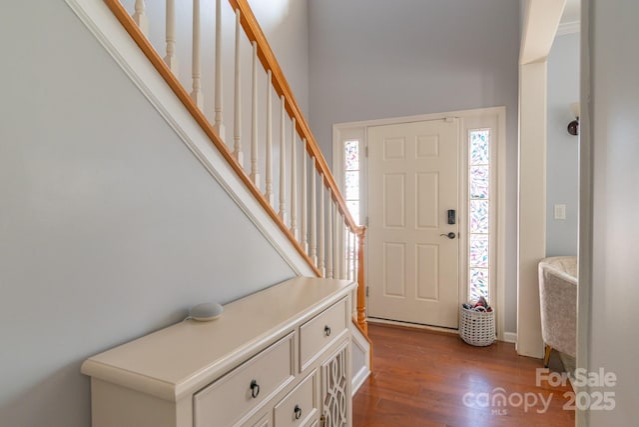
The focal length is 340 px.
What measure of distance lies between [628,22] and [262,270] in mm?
1383

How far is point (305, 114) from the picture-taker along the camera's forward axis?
3.88m

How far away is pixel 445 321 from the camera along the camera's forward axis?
334cm

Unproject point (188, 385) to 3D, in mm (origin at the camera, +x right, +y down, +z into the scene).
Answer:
(-293, 384, 765)

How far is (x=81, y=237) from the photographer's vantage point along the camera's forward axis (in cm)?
87

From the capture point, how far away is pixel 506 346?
3002 millimetres

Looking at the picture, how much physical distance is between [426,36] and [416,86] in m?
0.48

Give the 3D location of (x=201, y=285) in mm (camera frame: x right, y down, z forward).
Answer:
(-429, 260, 1240)

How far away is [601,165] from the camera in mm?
735

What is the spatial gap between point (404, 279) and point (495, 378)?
123 centimetres

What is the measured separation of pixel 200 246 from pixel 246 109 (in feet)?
6.33

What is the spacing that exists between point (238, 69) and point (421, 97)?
2417 millimetres

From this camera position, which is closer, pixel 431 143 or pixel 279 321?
pixel 279 321

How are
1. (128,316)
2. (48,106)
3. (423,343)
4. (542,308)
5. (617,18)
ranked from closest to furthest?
(617,18) < (48,106) < (128,316) < (542,308) < (423,343)

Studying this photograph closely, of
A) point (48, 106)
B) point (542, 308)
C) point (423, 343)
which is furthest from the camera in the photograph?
point (423, 343)

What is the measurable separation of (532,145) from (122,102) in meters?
2.84

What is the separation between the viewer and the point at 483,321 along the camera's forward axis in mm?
2984

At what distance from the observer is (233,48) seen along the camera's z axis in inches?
107

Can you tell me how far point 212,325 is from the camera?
3.61 feet

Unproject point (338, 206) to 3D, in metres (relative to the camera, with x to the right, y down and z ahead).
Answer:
(0.13, -0.05, 2.35)

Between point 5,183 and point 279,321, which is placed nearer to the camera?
point 5,183

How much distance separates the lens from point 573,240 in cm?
287

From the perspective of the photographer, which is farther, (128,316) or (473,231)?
(473,231)
